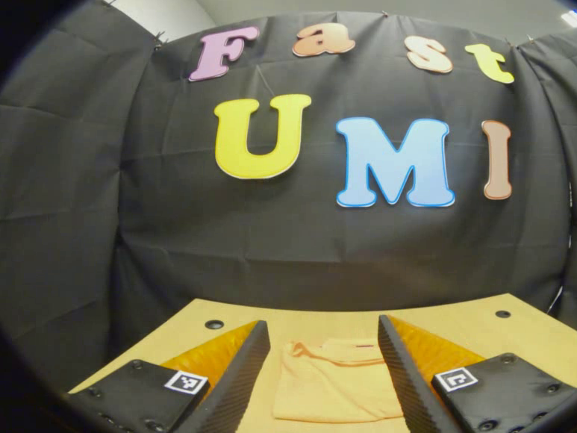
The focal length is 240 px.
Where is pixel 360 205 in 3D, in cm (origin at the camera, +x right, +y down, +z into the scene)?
(22.1, -3.8, 71.3)

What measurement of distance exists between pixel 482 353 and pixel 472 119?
890 mm

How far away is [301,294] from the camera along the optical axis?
750 millimetres

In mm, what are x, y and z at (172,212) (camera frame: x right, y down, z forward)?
(-449, -16, 847)

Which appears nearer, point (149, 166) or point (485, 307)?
point (485, 307)

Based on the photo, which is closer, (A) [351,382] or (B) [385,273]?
(A) [351,382]

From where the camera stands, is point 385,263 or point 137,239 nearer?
point 385,263

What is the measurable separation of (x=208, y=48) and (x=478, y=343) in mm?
1681

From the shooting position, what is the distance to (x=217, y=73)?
2.813 ft

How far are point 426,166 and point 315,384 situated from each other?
0.768 metres

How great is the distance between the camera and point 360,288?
2.359 ft

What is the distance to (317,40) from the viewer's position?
74.2 cm

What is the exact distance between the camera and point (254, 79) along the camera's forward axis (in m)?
0.796

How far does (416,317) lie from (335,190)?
531 millimetres

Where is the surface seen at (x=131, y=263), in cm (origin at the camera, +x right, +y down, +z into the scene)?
(-71.5, 23.4, 88.9)

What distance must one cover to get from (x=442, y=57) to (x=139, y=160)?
4.644ft

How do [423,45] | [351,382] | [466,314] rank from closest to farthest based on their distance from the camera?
[351,382]
[466,314]
[423,45]

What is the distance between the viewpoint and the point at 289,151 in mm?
762

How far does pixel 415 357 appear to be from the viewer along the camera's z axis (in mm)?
79

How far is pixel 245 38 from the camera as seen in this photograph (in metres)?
0.793

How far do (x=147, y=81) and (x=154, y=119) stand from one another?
1.126ft

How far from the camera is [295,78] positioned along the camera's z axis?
754mm

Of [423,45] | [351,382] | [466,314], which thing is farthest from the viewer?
[423,45]
